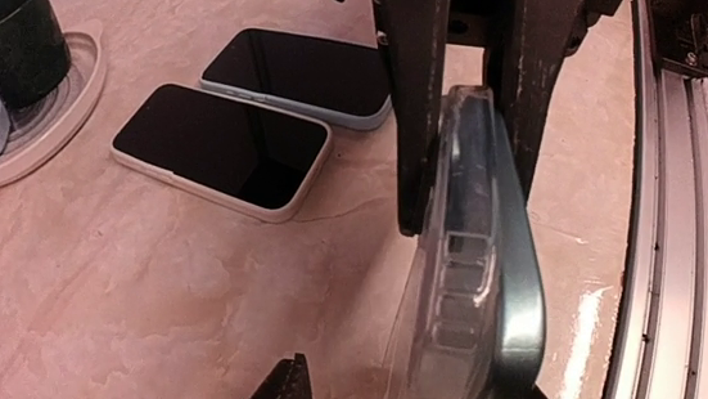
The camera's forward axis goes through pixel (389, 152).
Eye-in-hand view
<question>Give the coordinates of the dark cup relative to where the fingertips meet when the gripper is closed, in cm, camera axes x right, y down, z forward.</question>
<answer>(-30.3, -13.0, 19.0)</answer>
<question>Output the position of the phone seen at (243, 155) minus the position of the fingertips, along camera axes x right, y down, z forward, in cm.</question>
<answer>(-9.1, -4.9, 17.6)</answer>
